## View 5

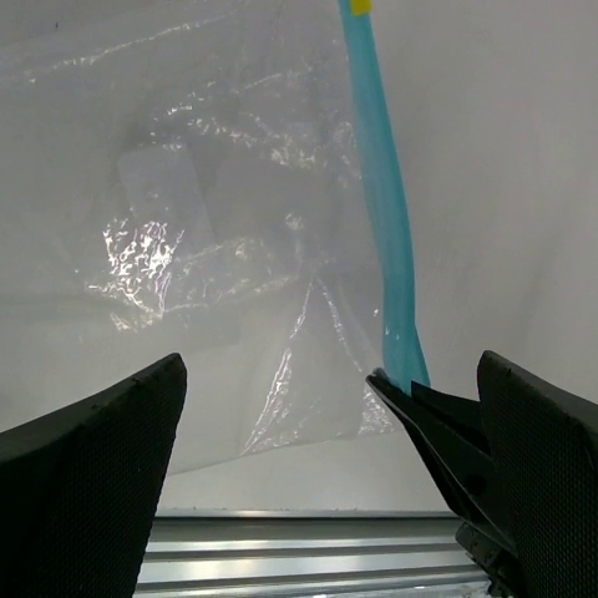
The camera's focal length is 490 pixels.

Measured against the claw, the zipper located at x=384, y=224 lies right.
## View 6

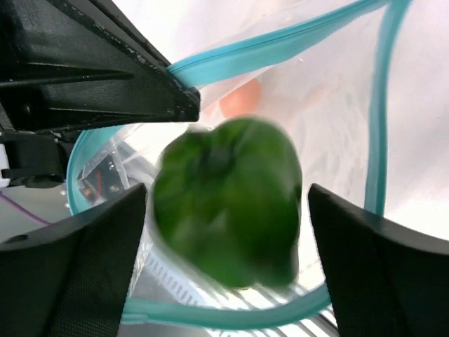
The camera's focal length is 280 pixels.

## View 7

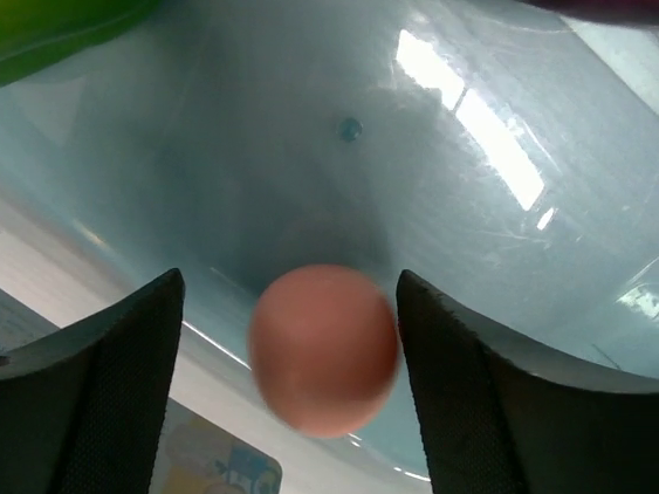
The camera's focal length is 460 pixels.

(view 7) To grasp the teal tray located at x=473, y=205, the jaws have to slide right.
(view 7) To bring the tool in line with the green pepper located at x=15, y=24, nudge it left.
